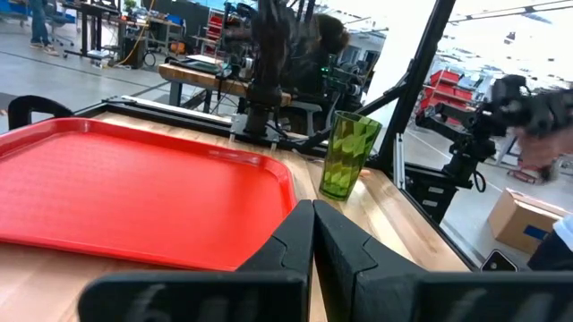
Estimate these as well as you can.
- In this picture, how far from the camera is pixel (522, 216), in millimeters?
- Around 2534 mm
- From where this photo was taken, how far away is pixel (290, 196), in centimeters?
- Around 50.0 cm
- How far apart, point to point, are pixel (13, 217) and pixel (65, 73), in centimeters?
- Around 470.4 cm
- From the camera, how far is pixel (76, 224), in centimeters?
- Around 33.4 cm
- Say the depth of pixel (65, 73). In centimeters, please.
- Around 392.1 cm
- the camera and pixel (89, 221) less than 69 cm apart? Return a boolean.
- True
